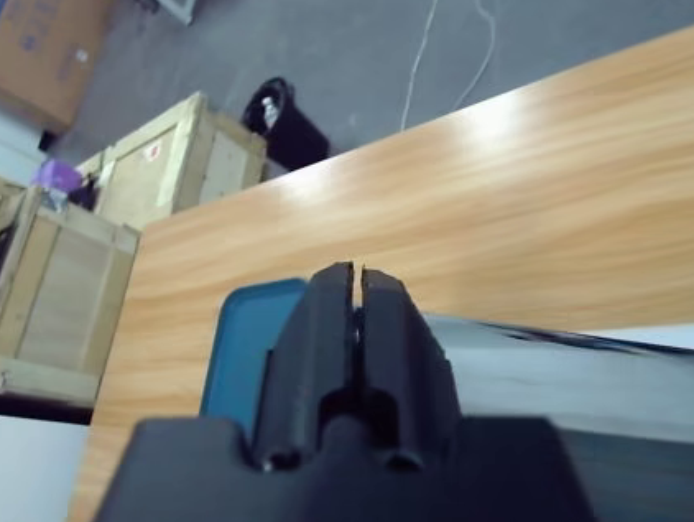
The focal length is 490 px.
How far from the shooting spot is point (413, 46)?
1820mm

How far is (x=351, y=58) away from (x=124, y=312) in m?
1.543

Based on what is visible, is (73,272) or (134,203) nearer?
(73,272)

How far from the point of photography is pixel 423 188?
54.1 centimetres

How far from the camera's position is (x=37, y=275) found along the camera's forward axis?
3.202ft

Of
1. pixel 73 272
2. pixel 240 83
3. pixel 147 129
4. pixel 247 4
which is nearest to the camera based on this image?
pixel 73 272

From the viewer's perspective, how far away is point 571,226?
42.2 centimetres

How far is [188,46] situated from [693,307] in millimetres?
3403

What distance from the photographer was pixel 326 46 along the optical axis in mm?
2176

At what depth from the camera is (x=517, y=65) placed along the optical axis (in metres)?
1.489

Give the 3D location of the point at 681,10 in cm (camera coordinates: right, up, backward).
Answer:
(81.7, 60.9, -123.5)

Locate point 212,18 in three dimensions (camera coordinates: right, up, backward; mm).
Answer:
(-814, 1463, -3094)

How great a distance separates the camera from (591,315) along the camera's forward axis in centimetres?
38.2

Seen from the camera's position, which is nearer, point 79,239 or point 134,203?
point 79,239

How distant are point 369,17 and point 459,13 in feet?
1.519

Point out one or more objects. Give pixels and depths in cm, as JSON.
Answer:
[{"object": "crates", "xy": [18, 274], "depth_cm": 95.0}]

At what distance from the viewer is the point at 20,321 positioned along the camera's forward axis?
931mm

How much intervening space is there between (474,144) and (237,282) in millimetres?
362
